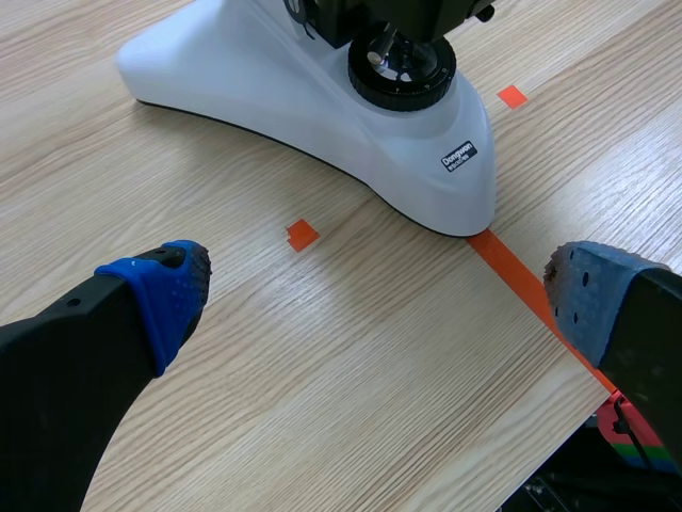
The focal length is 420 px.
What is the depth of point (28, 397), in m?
0.06
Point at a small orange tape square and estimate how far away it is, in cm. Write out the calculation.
Location: (303, 234)
Endpoints: (290, 243), (311, 227)
Apparent size = sqrt((311 - 290)^2 + (243 - 227)^2) = 26 px
Real size ≈ 1.9 cm
Distance = focal length * real size / apparent size = 420 * 1.9 / 26 = 30.7 cm
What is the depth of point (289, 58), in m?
0.27
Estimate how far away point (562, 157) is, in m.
0.32
